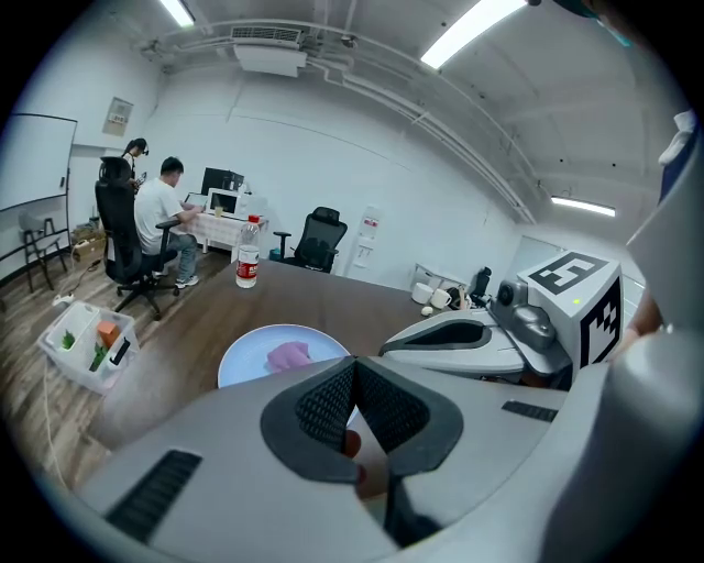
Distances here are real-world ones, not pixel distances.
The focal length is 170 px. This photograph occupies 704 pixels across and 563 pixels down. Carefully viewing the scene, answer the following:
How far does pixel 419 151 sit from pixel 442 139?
503 millimetres

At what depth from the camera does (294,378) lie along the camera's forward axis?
0.071 m

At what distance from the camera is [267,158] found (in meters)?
2.115

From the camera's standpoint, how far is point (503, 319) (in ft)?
0.376

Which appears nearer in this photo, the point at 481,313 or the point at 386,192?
the point at 481,313

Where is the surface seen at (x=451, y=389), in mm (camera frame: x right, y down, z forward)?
(41, 46, 56)

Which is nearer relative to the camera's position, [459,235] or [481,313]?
[481,313]

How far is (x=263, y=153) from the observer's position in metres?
2.068

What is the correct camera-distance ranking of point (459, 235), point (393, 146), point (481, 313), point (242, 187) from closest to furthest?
point (481, 313)
point (242, 187)
point (393, 146)
point (459, 235)

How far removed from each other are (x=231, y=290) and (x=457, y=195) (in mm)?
4073

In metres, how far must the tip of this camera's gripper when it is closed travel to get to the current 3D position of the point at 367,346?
0.361

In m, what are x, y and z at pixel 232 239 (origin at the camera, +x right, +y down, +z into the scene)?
(-1.201, -0.397, 1.419)

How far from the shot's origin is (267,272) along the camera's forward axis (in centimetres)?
65.1

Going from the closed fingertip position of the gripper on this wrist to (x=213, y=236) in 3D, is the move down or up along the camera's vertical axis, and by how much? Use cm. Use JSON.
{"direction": "up", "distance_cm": 47.6}

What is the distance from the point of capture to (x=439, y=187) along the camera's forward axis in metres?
2.879

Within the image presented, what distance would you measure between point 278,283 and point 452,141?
3456 mm

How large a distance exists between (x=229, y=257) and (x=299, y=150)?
6.933ft

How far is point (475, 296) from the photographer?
4.022m

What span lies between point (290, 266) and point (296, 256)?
1.350m

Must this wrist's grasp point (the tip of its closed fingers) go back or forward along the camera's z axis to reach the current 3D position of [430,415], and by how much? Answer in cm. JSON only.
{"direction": "back", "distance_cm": 6.4}

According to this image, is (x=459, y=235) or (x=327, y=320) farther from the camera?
(x=459, y=235)

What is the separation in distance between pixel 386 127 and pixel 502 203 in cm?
366.2

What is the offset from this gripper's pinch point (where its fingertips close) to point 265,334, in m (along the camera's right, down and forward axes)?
(-0.201, 0.069, 0.221)

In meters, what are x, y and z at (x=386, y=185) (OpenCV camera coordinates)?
(0.570, -1.640, 2.656)

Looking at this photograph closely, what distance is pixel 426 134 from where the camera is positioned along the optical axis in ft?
8.087

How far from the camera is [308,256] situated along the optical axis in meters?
2.032

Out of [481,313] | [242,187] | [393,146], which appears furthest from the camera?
[393,146]
